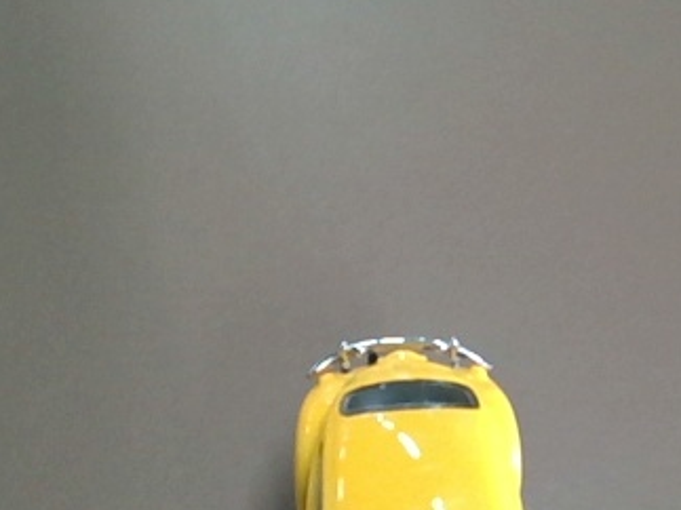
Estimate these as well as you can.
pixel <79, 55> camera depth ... 0.298 m
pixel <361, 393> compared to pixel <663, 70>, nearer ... pixel <361, 393>
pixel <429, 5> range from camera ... 0.326 m
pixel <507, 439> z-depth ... 0.152 m
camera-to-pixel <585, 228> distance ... 0.267 m
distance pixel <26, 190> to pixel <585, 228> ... 0.175 m
